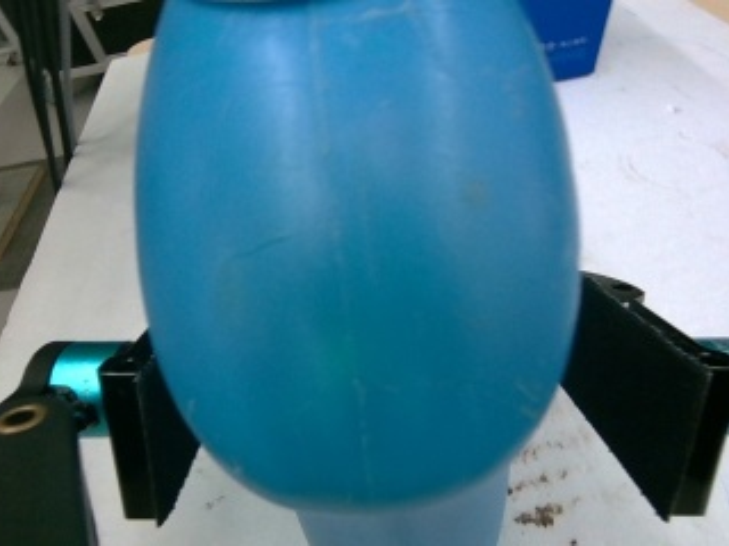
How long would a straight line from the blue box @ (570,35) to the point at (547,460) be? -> They're about 27.4 cm apart.
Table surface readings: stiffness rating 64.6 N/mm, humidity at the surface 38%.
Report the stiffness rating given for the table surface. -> The table surface's stiffness rating is given as 64.6 N/mm.
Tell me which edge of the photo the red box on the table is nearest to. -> The box is blue; top edge.
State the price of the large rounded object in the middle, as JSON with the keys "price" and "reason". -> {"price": null, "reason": "The photo doesn't show what it cost."}
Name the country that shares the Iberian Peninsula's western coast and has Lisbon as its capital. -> The country is Portugal.
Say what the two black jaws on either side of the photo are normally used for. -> Gripping and holding objects.
